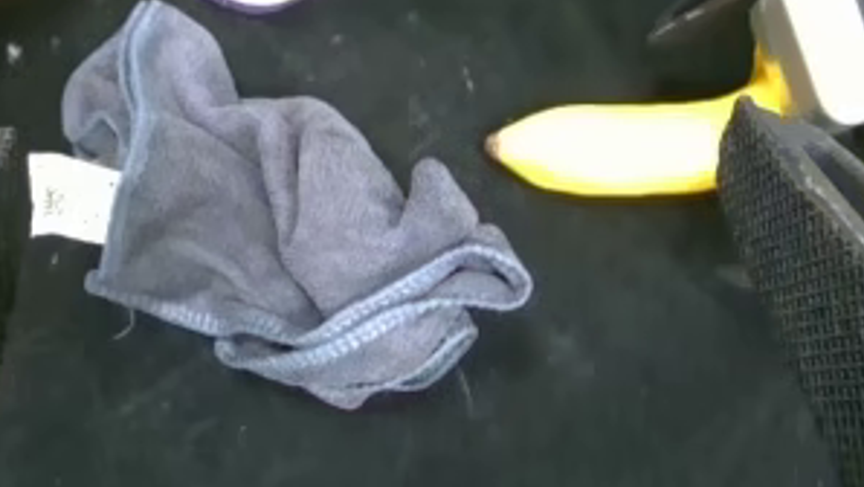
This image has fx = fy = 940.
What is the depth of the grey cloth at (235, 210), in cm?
31.1
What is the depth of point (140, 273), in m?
0.29
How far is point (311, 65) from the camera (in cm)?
36.5
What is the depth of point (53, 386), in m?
0.29
